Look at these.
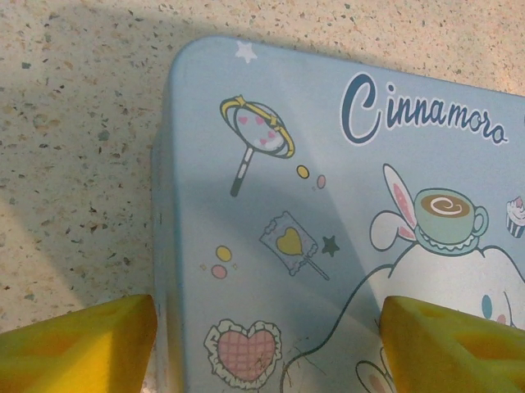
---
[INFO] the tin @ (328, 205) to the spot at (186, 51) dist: 53 millimeters
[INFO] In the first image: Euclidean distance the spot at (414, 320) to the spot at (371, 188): 37 millimeters
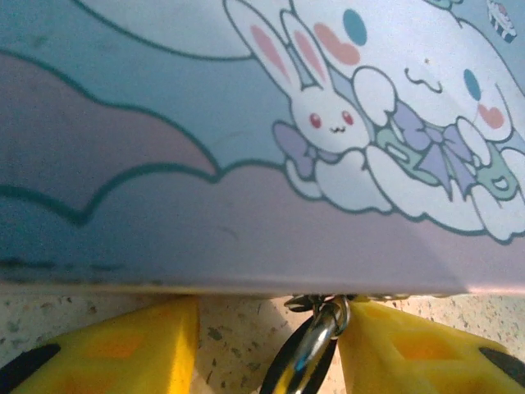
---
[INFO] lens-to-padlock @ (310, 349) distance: 78 millimeters
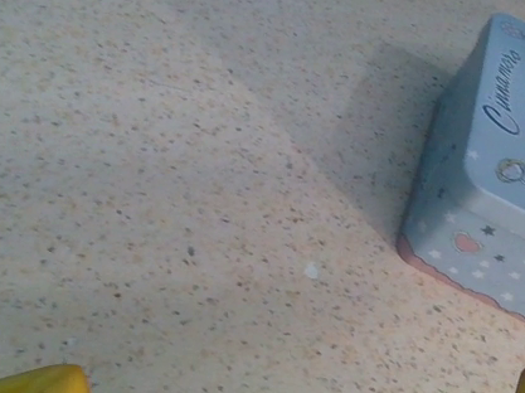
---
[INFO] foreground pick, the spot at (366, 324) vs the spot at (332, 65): the spot at (366, 324)
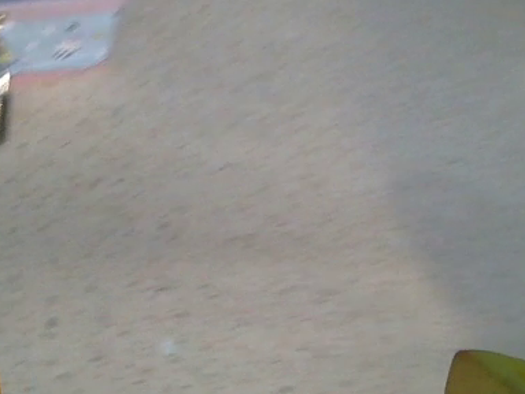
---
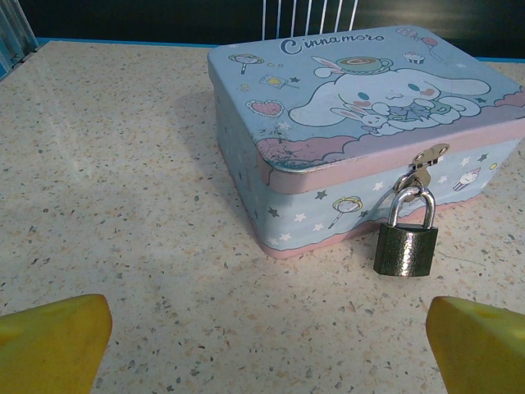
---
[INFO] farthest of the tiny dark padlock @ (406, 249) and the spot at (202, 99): the spot at (202, 99)
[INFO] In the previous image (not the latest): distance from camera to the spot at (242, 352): 309 millimeters
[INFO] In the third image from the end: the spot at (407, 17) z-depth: 436 millimeters
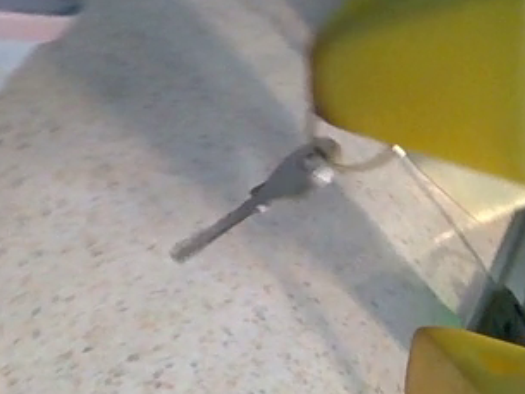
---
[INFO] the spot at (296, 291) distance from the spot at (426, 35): 271 millimeters
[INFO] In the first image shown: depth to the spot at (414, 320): 74 millimeters
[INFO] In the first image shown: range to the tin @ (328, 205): 87 millimeters
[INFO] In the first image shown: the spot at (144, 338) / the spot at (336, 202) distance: 64 millimeters
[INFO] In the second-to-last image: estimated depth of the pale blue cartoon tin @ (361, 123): 161 millimeters
